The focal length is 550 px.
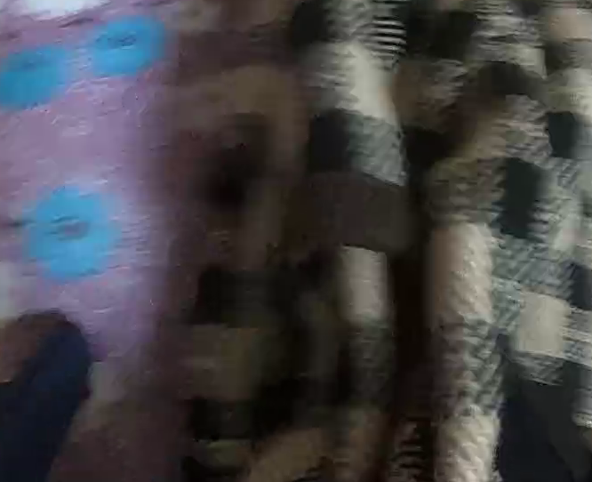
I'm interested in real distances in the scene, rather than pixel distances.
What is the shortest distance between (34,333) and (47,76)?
2.62 inches

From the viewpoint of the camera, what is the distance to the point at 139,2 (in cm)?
14.7

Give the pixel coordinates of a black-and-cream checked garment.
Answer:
(464, 212)

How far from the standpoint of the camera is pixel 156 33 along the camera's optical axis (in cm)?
14.8

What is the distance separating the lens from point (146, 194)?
0.136 m

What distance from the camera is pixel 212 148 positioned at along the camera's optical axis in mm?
148

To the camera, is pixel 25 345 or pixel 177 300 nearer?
pixel 25 345

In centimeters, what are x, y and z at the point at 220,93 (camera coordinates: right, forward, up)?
(-2.2, 15.3, 4.2)

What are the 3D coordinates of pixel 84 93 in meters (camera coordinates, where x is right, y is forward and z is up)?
(-0.056, 0.133, 0.038)

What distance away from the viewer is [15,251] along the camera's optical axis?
11.6 centimetres

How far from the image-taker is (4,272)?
0.114 metres

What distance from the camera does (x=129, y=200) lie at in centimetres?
13.3

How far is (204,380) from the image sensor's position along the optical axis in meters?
0.121

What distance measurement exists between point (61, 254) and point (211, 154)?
0.050 metres

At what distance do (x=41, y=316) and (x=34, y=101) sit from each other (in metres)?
0.055

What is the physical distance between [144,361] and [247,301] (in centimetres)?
3.0
